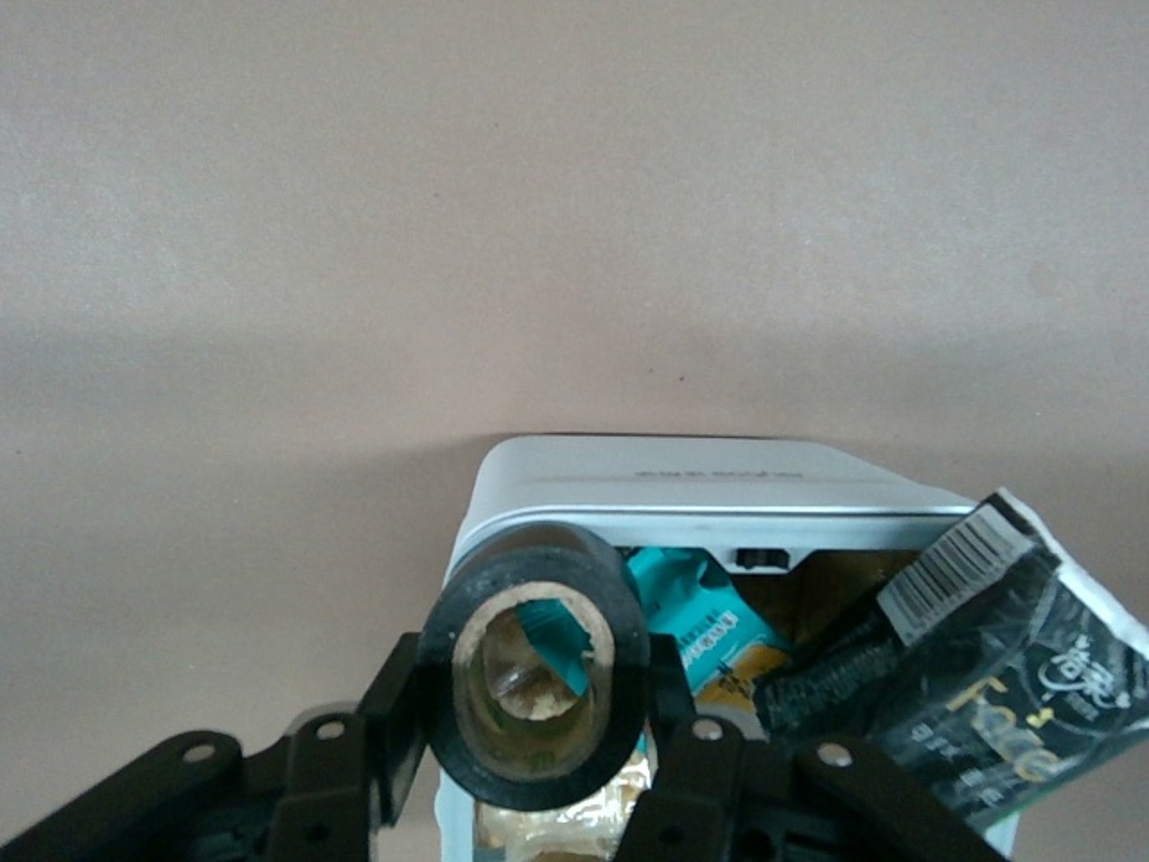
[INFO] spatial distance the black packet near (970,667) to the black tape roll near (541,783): 8 centimetres
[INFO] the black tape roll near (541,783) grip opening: 4 centimetres
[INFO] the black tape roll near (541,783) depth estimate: 14 centimetres
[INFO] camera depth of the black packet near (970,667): 13 centimetres
